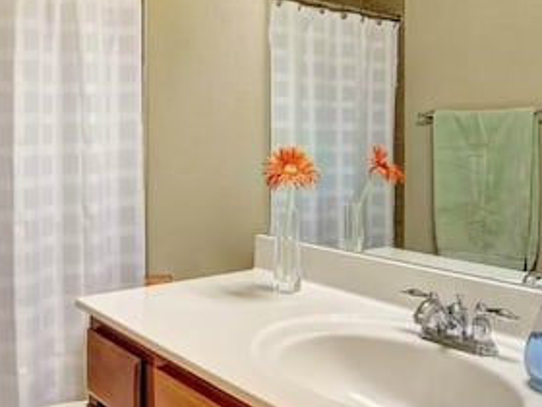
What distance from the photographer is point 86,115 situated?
1930 millimetres

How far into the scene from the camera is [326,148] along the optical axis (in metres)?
1.50

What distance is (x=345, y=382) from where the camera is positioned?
1.15 m

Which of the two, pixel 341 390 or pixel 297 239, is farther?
pixel 297 239

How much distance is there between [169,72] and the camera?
190cm

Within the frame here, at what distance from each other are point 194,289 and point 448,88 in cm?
74

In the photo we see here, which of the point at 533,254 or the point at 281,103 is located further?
the point at 281,103

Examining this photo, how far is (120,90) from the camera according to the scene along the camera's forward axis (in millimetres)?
1991

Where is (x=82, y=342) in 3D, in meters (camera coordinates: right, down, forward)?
(-0.63, 0.45, 2.04)

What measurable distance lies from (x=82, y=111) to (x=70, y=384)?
2.95ft

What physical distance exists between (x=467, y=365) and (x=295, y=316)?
35 cm

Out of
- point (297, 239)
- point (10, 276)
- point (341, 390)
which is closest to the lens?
point (341, 390)

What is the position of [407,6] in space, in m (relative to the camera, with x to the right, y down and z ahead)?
(0.31, -0.45, 1.31)

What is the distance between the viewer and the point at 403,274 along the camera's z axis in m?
1.29

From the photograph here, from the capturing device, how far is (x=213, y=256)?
1781 millimetres

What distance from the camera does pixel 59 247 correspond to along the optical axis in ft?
6.35

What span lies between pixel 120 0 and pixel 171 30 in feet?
0.79

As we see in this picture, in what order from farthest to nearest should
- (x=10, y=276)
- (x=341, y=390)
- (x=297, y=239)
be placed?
(x=10, y=276) → (x=297, y=239) → (x=341, y=390)

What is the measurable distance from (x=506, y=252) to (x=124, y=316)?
76 centimetres

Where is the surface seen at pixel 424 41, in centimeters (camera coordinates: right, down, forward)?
(34, -36, 129)

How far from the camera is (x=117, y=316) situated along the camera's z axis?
3.99 ft

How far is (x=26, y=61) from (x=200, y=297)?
3.27ft
